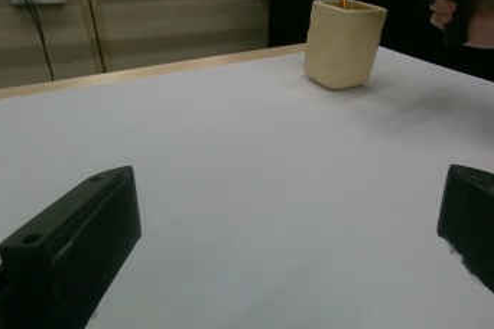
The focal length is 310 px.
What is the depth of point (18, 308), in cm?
5.7
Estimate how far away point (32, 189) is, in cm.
24.9
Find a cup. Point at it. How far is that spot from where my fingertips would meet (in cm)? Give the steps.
Where the fingertips would meet: at (284, 176), depth: about 11.4 cm
Cup: at (341, 44), depth: about 41.8 cm
Ahead = object depth - fingertip depth = 41.8 - 11.4 = 30.4 cm
Right of the fingertips: about 10.3 cm
Down from the fingertips: about -15.8 cm
Straight-line distance = sqrt(ahead^2 + right^2 + down^2) = sqrt(30.4^2 + 10.3^2 + (-15.8)^2) = 35.8 cm
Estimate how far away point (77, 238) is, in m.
0.063
